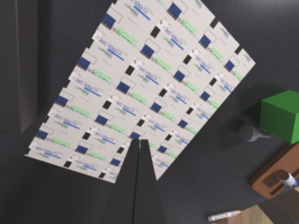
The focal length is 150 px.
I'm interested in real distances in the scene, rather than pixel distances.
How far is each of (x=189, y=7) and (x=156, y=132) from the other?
0.18 meters

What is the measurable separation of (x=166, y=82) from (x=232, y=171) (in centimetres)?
25.7

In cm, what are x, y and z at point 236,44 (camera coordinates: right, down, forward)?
(12.5, -9.7, 20.7)

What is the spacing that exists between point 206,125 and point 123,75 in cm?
16.4

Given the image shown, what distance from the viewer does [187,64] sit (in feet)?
0.67

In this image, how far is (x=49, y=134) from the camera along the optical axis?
20.9 centimetres

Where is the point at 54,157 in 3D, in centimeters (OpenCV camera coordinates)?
(-13.7, 6.6, 22.6)

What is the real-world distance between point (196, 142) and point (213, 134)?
0.03 metres

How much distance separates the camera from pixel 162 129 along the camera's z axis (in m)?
0.24

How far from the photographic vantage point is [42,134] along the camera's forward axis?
0.682 ft

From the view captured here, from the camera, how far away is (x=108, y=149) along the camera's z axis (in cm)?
23.9

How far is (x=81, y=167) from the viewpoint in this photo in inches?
9.55

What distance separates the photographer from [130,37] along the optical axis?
17.7 centimetres

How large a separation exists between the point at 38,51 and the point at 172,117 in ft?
0.62

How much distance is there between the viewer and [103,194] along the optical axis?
0.28 metres

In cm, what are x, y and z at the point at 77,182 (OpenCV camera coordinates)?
(-11.6, 11.3, 25.4)

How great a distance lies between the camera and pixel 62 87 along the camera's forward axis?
0.613 ft
